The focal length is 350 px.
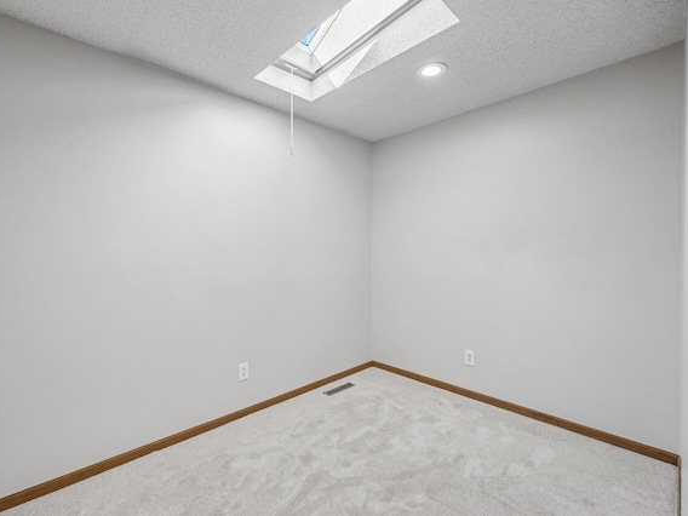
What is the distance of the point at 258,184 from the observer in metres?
2.61

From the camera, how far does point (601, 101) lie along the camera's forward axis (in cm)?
220

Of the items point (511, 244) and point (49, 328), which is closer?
point (49, 328)

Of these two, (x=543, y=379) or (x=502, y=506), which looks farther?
(x=543, y=379)

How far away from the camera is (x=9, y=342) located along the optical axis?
63.9 inches

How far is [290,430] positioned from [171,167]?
73.6 inches

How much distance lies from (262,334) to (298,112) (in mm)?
1784

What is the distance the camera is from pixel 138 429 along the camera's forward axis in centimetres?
202

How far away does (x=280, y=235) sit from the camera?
2763 millimetres

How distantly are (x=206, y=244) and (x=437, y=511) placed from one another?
1.99 m

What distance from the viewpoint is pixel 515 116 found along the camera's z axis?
257 cm

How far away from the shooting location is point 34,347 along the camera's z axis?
1.69m

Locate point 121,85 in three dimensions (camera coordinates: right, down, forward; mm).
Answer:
(-1283, -994, 1966)

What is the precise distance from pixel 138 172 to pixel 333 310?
190 cm

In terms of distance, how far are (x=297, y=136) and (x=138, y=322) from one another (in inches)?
71.7

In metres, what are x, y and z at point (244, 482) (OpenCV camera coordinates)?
(-0.52, 1.17, 1.79)

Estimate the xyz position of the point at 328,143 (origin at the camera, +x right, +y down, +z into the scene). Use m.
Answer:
(-0.14, -1.03, 3.13)

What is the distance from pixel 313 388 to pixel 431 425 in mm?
1058

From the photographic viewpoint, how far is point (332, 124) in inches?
119

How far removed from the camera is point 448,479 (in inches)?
72.7

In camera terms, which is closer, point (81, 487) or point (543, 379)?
point (81, 487)
